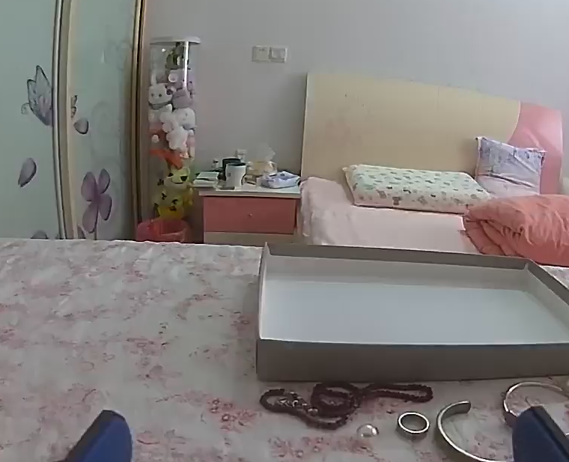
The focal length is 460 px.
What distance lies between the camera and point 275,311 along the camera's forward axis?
1.377ft

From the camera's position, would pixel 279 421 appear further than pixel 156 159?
No

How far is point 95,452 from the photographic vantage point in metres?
0.085

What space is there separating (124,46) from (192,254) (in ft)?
6.167

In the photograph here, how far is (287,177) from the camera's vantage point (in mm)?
2286

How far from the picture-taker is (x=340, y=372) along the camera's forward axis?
319 millimetres

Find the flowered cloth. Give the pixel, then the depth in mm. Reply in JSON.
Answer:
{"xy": [27, 338], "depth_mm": 355}

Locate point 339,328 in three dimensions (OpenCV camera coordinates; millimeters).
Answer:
(48, 86, 399)

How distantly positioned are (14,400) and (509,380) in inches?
15.11

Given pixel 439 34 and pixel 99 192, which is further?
pixel 439 34

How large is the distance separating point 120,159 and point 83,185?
45.1 cm

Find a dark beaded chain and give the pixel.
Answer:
[345,397]

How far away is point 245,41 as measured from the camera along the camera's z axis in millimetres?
2259

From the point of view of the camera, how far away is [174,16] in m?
2.210

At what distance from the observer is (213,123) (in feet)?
7.812

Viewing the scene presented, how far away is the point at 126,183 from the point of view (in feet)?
7.451

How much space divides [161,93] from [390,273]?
1.908 m

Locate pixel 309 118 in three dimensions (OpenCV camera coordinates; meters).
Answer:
(0.121, -0.575, 2.305)

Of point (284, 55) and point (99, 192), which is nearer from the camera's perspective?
point (99, 192)
